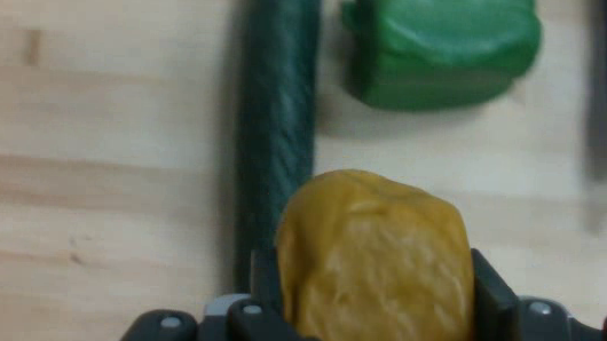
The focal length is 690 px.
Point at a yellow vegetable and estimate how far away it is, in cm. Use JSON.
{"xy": [377, 272], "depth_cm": 15.0}
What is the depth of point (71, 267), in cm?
32.3
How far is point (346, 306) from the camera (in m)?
0.147
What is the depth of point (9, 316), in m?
0.318
